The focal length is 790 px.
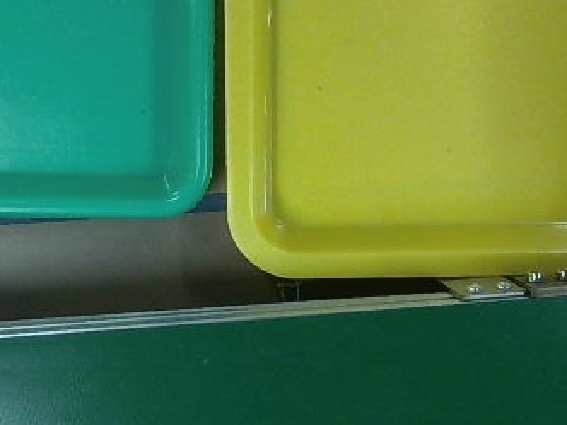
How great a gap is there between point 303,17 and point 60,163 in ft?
0.51

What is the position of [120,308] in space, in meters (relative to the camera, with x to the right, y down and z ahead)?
(-0.094, 0.055, 0.449)

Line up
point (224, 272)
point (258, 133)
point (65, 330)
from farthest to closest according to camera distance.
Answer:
point (224, 272) → point (258, 133) → point (65, 330)

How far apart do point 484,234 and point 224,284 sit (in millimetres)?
149

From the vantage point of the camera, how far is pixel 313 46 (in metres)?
0.43

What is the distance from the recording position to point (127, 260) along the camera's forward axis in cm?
44.5

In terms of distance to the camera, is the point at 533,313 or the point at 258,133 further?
the point at 258,133

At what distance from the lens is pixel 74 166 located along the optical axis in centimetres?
43.3

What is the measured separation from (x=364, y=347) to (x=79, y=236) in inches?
6.77

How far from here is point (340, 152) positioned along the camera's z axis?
17.45 inches

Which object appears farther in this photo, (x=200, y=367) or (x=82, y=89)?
(x=82, y=89)

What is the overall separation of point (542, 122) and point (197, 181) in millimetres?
197

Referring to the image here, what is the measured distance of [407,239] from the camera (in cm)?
43.7

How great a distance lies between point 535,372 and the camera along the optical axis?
0.40m

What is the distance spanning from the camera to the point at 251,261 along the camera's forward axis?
0.42 m

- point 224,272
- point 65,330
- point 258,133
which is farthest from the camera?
point 224,272

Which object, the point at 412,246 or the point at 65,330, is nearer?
the point at 65,330

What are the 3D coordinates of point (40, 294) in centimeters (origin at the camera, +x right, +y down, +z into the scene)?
(-13.9, 4.7, 44.4)

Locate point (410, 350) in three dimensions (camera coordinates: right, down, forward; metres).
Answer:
(0.063, 0.069, 0.390)

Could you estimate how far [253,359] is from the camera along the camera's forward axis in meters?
0.39

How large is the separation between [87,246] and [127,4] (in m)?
0.13

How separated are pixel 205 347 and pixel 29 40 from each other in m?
0.19

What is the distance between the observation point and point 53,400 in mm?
381
